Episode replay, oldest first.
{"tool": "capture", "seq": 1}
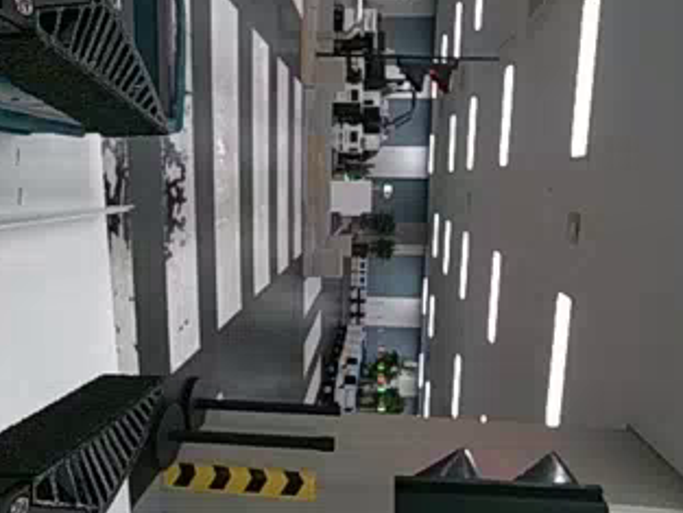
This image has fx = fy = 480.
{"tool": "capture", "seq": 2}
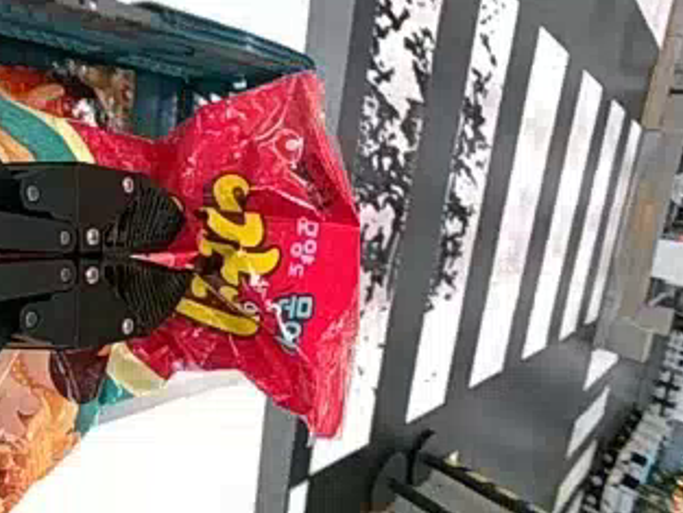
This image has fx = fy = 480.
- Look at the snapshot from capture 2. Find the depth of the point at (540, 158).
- ~3.13 metres
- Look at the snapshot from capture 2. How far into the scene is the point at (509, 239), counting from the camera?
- ~3.03 metres
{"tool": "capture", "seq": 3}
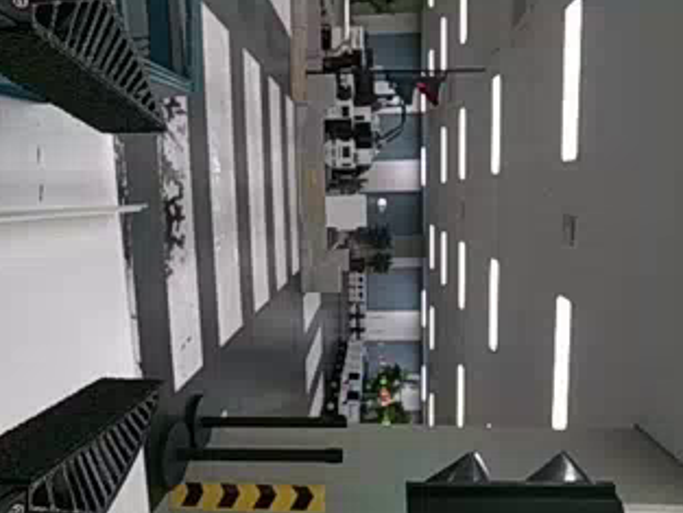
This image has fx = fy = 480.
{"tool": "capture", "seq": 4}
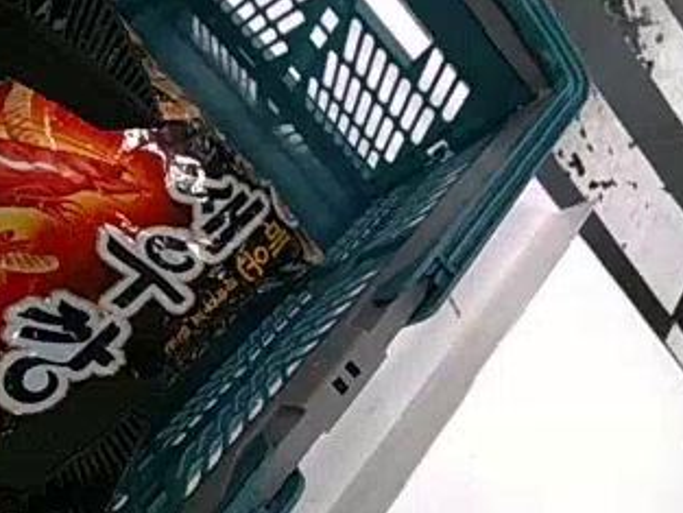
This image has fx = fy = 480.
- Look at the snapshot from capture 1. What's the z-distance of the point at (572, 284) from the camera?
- ~3.90 metres
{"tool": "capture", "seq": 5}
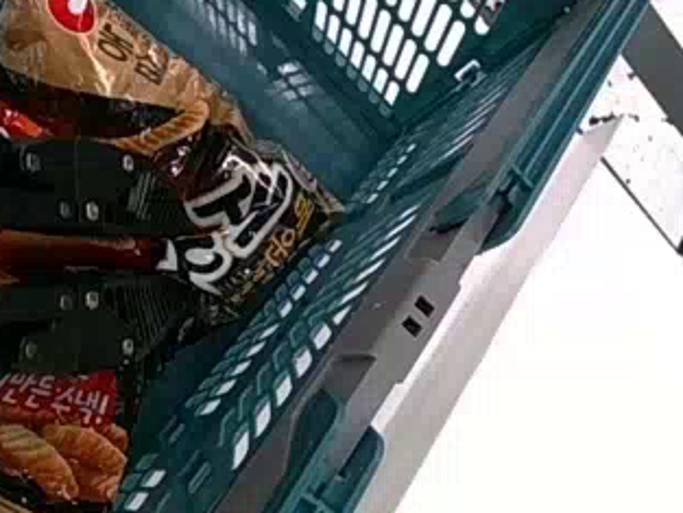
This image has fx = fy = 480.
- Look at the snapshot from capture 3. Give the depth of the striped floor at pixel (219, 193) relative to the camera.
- ~3.20 metres
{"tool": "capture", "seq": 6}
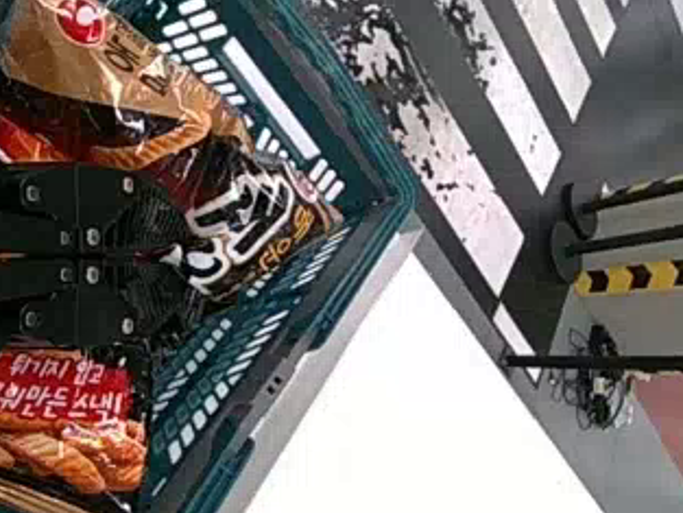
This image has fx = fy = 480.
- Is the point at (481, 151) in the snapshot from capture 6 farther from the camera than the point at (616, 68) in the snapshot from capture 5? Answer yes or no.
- yes
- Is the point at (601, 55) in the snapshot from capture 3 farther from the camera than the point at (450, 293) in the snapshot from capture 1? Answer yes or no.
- no
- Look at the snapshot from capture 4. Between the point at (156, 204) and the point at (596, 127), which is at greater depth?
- the point at (596, 127)
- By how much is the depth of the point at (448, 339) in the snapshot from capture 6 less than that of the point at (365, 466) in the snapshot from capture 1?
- 1.99 metres
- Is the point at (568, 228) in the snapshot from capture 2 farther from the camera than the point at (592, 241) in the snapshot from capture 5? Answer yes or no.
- yes
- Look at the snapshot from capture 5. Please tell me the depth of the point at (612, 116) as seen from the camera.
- ~1.59 metres
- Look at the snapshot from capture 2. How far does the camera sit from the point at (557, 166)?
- ~3.40 metres
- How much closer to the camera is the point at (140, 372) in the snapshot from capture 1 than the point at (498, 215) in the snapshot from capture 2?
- 0.65 metres
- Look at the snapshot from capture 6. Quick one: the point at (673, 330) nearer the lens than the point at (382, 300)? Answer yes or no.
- no
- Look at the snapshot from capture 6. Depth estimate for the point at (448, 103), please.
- ~1.97 metres
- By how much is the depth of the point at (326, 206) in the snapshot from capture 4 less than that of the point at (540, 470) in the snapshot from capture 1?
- 1.48 metres
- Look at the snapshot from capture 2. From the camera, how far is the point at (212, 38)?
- ~0.28 metres
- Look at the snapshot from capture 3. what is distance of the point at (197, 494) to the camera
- ~2.39 metres
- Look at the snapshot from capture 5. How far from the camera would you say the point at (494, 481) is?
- ~0.29 metres
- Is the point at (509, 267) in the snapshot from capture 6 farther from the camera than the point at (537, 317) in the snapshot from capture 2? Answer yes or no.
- no
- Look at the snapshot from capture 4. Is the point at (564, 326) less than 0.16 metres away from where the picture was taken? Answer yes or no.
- no
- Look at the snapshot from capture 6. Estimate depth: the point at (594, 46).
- ~3.26 metres
